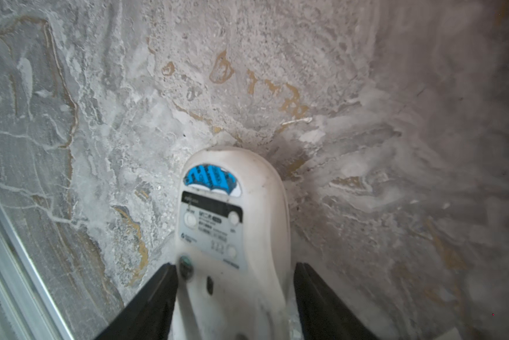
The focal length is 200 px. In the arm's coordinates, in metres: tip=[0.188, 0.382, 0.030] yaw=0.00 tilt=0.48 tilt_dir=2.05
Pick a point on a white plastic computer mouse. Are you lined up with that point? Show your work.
White plastic computer mouse: at (235, 226)
Going straight down, the gripper lands at: (238, 273)
Error right in the picture ≈ 0.004 m
Error up in the picture ≈ 0.029 m
Picture right, in the arm's axes = (cos(yaw), sin(yaw)) = (cos(0.00), sin(0.00)) = (1.000, 0.000)
Picture up, in the arm's axes = (-sin(yaw), cos(yaw)) = (0.000, 1.000)
Move = error right × picture right + error up × picture up = 0.004 × (1.000, 0.000) + 0.029 × (0.000, 1.000) = (0.004, 0.029) m
Target = tip + move = (0.188, 0.382) + (0.004, 0.029) = (0.192, 0.411) m
Length of the move = √(0.004² + 0.029²) = 0.029 m
Lined up (within 0.02 m)? 0.029 ≥ 0.02, so no
